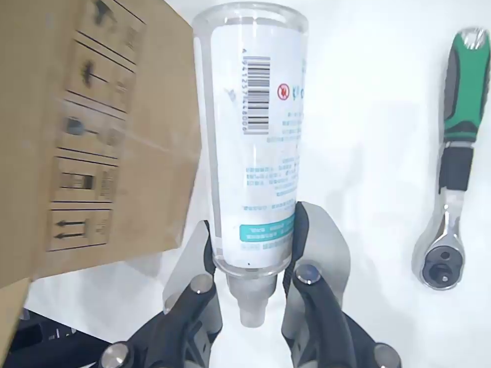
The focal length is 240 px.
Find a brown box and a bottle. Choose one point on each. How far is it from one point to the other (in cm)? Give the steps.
Brown box: at (75, 130), depth ≈ 16.0 cm
Bottle: at (249, 48), depth ≈ 6.7 cm
Gap in the image plane ≈ 12.5 cm
Depth gap = 16.0 - 6.7 = 9.3 cm
Straight-line distance = sqrt(gap in the image plane^2 + depth gap^2) = sqrt(12.5^2 + 9.3^2) = 15.6 cm
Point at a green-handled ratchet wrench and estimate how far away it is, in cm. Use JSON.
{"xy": [440, 267], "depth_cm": 17.9}
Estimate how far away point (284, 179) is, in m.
0.091
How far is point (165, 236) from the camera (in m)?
0.280
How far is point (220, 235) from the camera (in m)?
0.099
